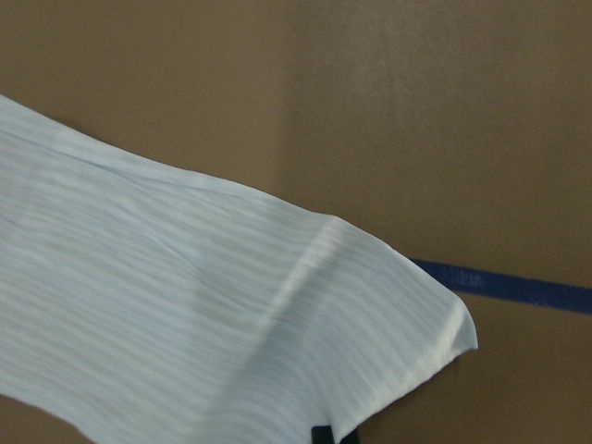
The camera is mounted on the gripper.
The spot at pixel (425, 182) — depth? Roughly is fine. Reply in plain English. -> In camera coordinates, the spot at pixel (425, 182) has a depth of 18 cm.
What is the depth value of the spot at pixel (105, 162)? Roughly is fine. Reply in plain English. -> In this image, the depth of the spot at pixel (105, 162) is roughly 19 cm.
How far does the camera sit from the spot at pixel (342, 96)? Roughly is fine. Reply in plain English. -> The spot at pixel (342, 96) is at a depth of 18 cm.
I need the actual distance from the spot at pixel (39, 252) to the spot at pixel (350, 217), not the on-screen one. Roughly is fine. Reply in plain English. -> The 3D distance between the spot at pixel (39, 252) and the spot at pixel (350, 217) comes to 14 cm.
